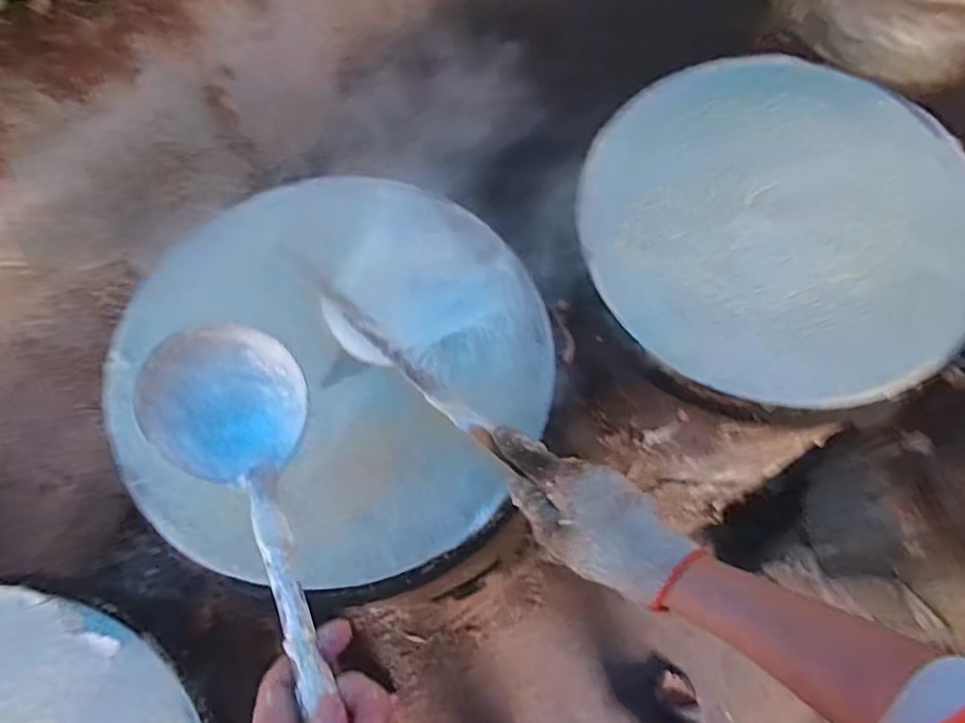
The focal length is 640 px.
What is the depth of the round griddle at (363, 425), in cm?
53.8
